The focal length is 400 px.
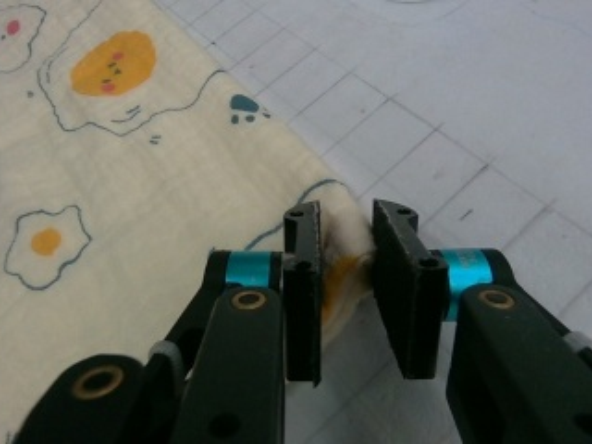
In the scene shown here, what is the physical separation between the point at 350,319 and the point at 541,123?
0.267 feet

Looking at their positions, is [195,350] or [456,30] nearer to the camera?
[195,350]

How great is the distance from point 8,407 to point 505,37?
19.3 centimetres

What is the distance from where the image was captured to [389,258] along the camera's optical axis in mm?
84

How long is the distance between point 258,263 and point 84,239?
8.4cm

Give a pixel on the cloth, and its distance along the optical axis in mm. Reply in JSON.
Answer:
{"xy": [98, 185], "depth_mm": 147}

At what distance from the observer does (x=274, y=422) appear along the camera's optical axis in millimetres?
46

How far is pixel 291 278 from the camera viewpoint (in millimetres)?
73

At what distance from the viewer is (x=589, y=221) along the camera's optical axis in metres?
0.101

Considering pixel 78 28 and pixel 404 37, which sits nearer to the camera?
pixel 404 37

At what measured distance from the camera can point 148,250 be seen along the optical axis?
5.08 inches

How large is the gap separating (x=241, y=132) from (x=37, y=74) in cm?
11.6

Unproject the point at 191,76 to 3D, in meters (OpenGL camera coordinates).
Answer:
(-0.041, 0.057, -0.160)

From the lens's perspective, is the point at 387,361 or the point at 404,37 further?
the point at 404,37

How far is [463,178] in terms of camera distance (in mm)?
115

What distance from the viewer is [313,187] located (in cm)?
10.6

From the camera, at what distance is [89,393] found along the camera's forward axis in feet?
0.177

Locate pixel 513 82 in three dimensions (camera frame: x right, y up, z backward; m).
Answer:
(0.069, 0.044, -0.125)
